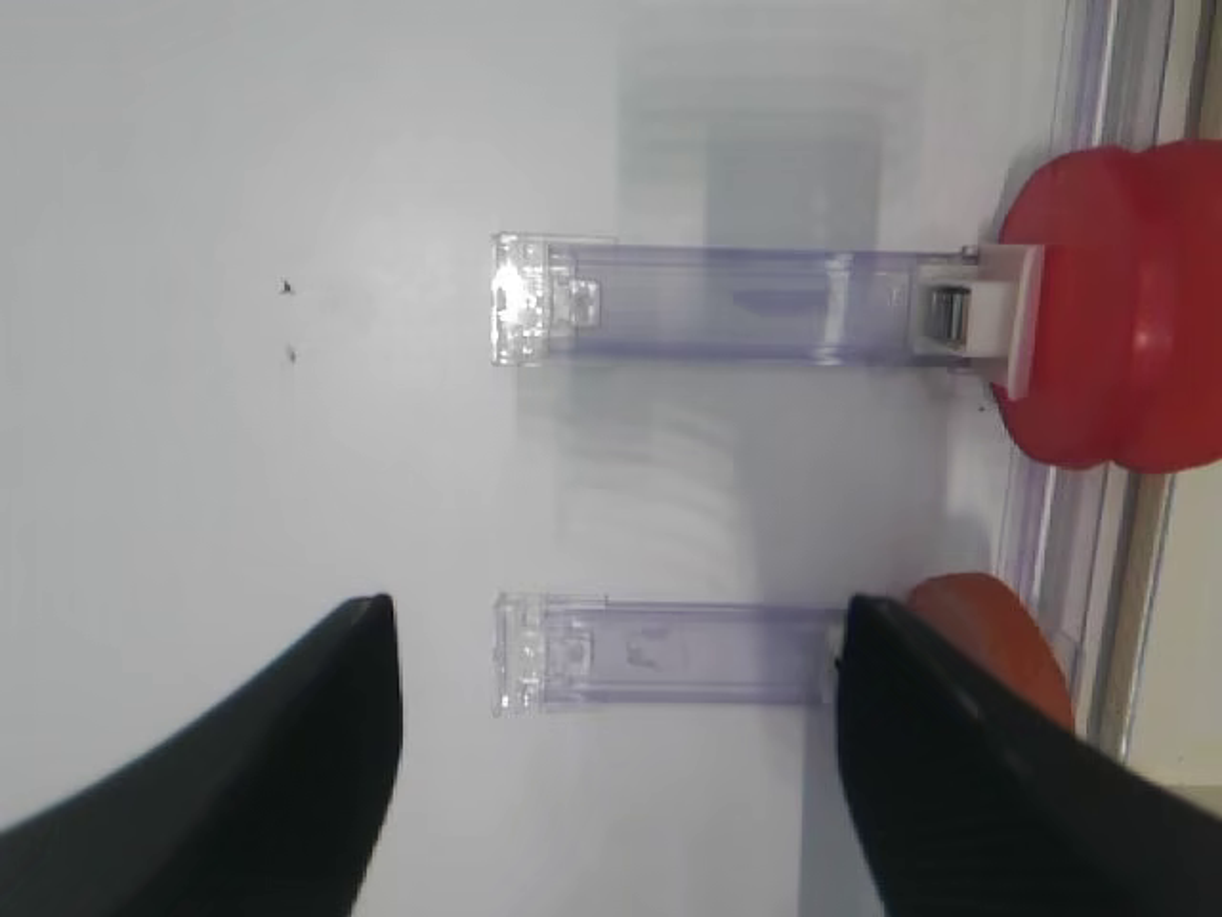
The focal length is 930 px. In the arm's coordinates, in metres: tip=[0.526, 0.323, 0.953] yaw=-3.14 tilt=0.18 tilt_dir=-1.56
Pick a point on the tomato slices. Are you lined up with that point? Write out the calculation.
Tomato slices: pixel (1108, 306)
Spot straight below the gripper: (611, 402)
Error right in the image ≈ 0.112 m
Error up in the image ≈ 0.034 m
Image right, in the arm's axes = (cos(yaw), sin(yaw)) = (cos(-3.14), sin(-3.14)) = (-1.000, -0.002)
Image up, in the arm's axes = (-sin(yaw), cos(yaw)) = (0.002, -1.000)
Move = error right · image right + error up · image up = 0.112 · (-1.000, -0.002) + 0.034 · (0.002, -1.000) = (-0.112, -0.034) m
Goal = tip + move = (0.526, 0.323) + (-0.112, -0.034) = (0.414, 0.289) m
Distance to move = √((-0.112)² + (-0.034)²) = 0.117 m
Lined up (within 0.02 m)? 0.117 ≥ 0.02, so no
